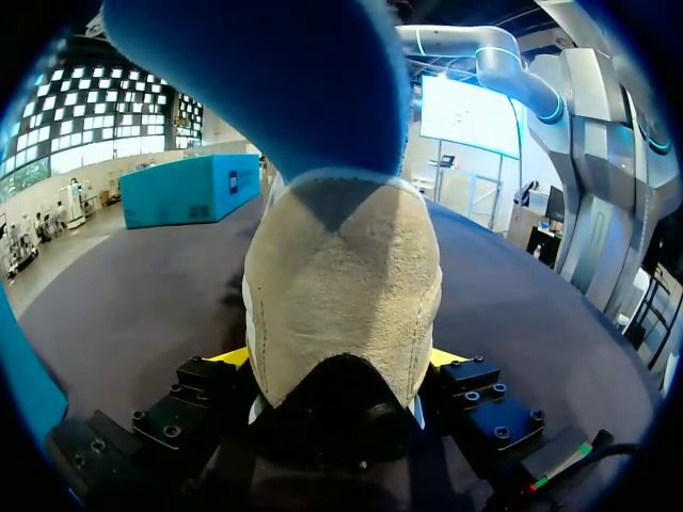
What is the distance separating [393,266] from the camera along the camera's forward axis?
0.067 m

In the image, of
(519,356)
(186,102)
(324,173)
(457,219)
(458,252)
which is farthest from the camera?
(186,102)

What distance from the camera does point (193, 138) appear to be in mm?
4980

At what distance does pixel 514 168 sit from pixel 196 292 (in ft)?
11.899

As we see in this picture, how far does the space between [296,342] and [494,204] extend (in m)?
3.442

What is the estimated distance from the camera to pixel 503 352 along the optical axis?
14.0cm

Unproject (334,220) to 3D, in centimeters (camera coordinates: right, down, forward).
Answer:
(-0.1, -1.2, 6.5)

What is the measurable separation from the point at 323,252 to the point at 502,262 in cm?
36.3

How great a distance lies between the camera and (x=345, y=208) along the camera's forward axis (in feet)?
0.213

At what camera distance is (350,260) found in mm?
66

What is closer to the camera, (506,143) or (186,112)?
(506,143)

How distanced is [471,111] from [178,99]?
707.1cm

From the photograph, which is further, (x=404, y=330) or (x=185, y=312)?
(x=185, y=312)

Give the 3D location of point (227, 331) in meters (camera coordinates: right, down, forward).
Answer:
(-0.087, 0.055, 0.155)

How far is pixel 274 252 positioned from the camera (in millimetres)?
67

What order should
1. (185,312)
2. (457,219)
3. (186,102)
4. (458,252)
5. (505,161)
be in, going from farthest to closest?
(186,102) → (505,161) → (457,219) → (458,252) → (185,312)

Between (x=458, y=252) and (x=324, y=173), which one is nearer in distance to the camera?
(x=324, y=173)

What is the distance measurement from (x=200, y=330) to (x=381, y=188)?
0.170 meters

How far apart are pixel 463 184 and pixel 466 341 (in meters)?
3.913

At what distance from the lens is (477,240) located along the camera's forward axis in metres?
0.395

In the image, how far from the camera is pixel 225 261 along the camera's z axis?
10.18 inches

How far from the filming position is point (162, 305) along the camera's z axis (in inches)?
6.60

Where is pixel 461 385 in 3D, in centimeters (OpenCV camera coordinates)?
(4.4, 4.5, 6.4)
